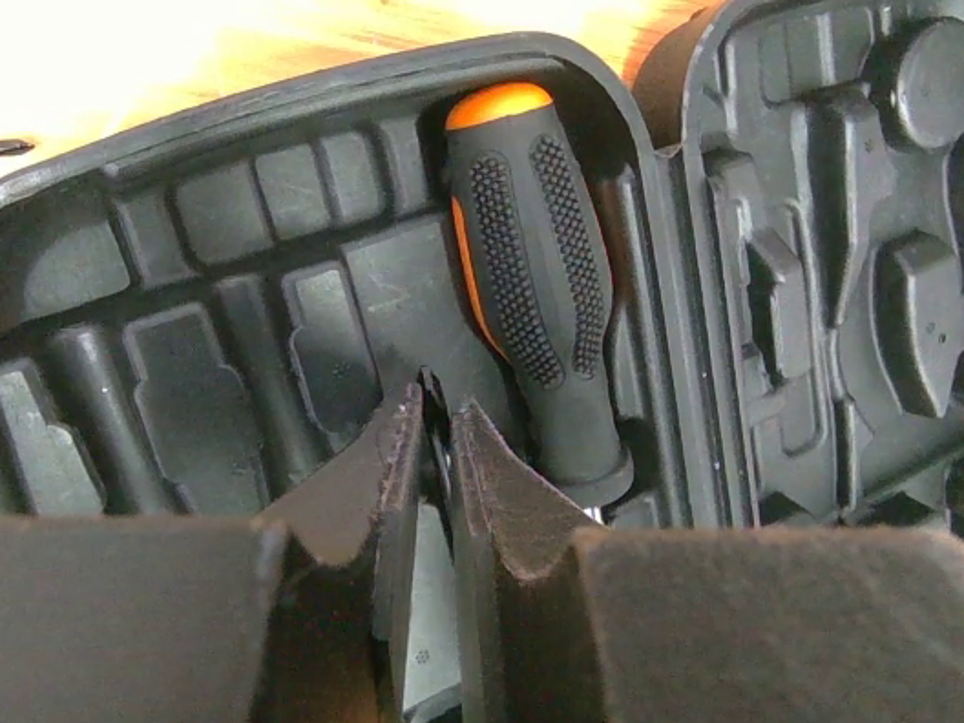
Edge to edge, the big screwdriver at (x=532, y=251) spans 3.0 centimetres.
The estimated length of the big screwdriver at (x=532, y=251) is 9.3 centimetres.
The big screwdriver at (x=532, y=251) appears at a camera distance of 14.1 centimetres.
